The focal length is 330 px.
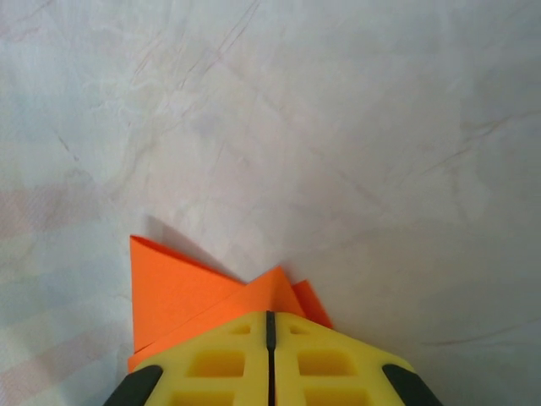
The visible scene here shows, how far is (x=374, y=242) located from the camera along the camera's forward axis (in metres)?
0.073

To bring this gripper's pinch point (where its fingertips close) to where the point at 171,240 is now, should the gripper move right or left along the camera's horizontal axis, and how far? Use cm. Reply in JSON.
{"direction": "left", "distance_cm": 3.5}

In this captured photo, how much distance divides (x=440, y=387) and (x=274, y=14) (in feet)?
0.297

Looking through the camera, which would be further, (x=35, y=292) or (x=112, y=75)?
(x=35, y=292)

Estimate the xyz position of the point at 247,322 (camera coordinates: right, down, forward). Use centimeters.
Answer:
(-0.5, 2.9, 8.2)

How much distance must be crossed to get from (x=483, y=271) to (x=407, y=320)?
0.019 metres

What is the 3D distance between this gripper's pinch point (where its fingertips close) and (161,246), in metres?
0.050

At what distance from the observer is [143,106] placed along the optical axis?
0.367ft

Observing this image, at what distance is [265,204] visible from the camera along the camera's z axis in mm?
89

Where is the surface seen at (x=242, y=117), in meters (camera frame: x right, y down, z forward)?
(-0.006, -0.023, 0.088)

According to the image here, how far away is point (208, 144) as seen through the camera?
0.318ft

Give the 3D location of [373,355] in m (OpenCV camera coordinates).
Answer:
(0.021, 0.030, 0.065)

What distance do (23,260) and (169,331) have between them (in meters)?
0.158

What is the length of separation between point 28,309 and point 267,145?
0.238m

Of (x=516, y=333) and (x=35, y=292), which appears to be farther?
(x=35, y=292)

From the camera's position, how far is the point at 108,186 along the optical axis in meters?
0.135

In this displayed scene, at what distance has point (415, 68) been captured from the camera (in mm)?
62

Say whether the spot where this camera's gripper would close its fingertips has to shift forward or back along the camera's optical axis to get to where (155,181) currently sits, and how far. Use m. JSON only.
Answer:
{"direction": "forward", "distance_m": 0.023}

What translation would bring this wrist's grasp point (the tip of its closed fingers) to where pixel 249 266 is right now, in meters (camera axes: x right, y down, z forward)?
(-0.006, -0.017, 0.003)

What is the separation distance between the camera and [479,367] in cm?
6.5

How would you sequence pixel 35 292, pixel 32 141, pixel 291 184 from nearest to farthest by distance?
pixel 291 184 < pixel 32 141 < pixel 35 292

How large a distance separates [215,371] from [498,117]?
0.073 metres

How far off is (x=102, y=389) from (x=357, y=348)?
170 mm

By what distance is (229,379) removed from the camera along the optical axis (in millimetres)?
58

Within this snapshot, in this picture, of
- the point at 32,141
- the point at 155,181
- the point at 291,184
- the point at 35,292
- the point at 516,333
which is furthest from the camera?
the point at 35,292

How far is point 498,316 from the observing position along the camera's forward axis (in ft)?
0.201
